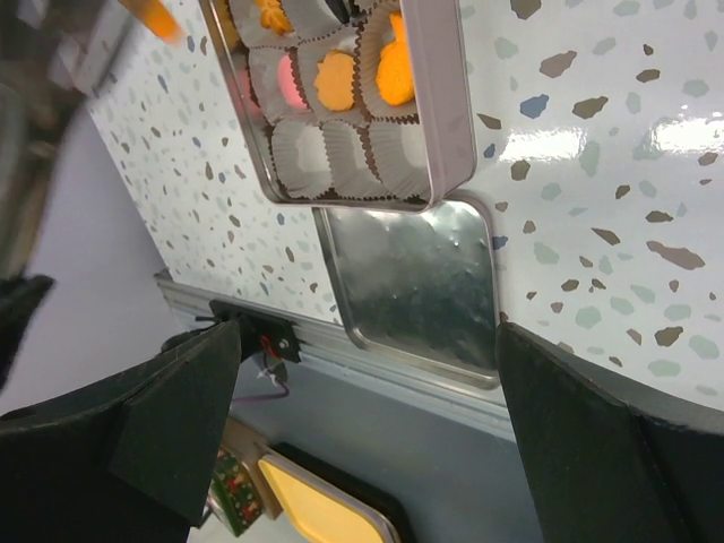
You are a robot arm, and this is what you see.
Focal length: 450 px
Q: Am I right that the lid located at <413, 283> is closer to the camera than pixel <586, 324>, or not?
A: No.
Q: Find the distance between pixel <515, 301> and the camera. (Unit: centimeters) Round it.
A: 36 centimeters.
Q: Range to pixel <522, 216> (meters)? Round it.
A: 0.31 meters.
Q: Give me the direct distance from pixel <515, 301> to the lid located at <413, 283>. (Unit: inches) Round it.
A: 4 inches.
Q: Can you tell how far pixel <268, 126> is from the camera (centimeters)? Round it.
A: 39 centimeters.
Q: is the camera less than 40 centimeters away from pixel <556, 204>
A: Yes.
